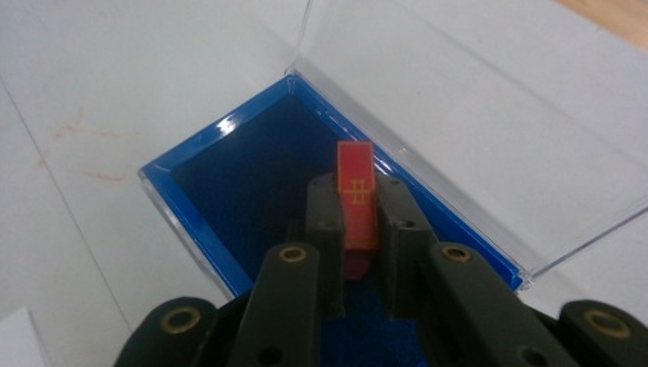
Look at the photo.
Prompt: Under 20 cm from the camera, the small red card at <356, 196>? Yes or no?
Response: Yes

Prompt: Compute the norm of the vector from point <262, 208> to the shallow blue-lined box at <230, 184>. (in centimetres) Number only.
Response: 1.8

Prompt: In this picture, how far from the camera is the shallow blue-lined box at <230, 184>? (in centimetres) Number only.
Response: 13.5

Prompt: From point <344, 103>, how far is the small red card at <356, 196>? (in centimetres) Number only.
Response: 9.3

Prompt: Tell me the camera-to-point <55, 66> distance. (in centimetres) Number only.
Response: 18.3

